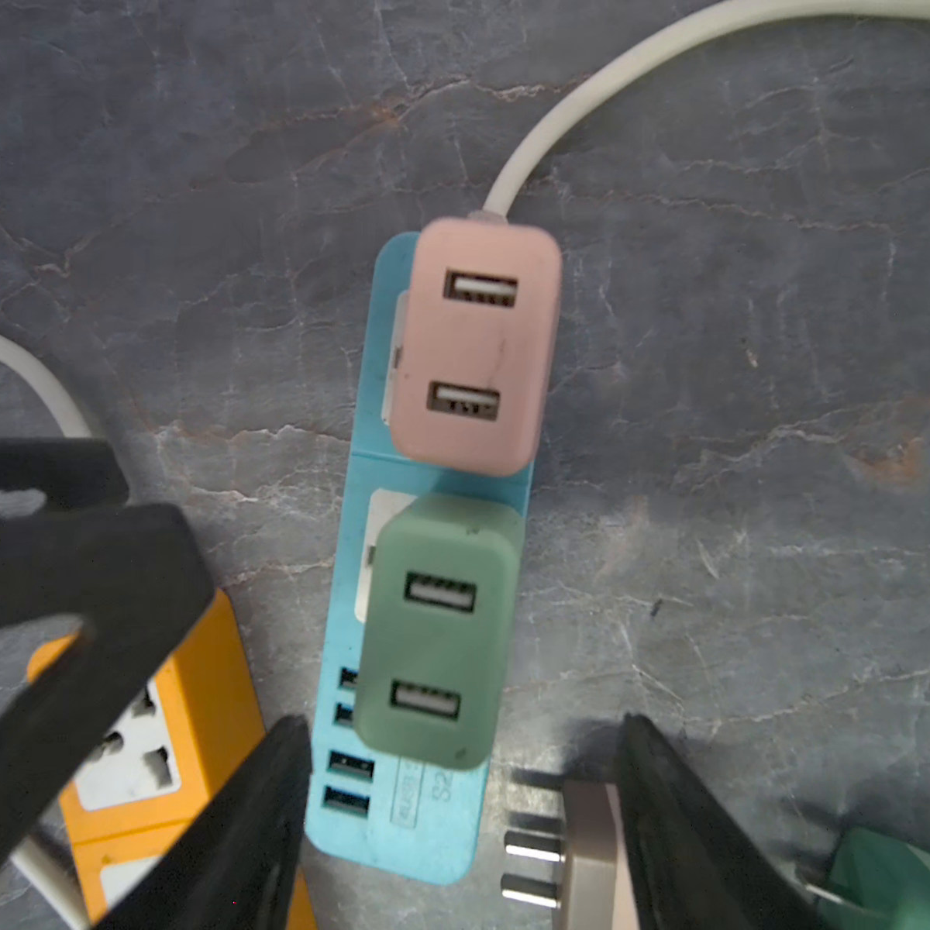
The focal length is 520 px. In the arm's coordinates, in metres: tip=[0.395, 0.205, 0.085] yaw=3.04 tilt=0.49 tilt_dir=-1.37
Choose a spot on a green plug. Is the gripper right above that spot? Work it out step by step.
Green plug: pixel (435, 635)
Where the gripper would land: (454, 746)
Offset right in the picture ~ -0.003 m
Offset up in the picture ~ 0.020 m
Picture right, in the arm's axes = (cos(yaw), sin(yaw)) = (cos(3.04), sin(3.04)) = (-0.995, 0.101)
Picture up, in the arm's axes = (-sin(yaw), cos(yaw)) = (-0.101, -0.995)
Move = offset right * picture right + offset up * picture up = -0.003 * (-0.995, 0.101) + 0.020 * (-0.101, -0.995) = (0.001, -0.020) m
Target = tip + move = (0.395, 0.205) + (0.001, -0.020) = (0.396, 0.185) m
Length of the move = sqrt(0.001**2 + (-0.020)**2) = 0.02002 m
Lined up (within 0.02 m)? 0.02002 >= 0.02, so no
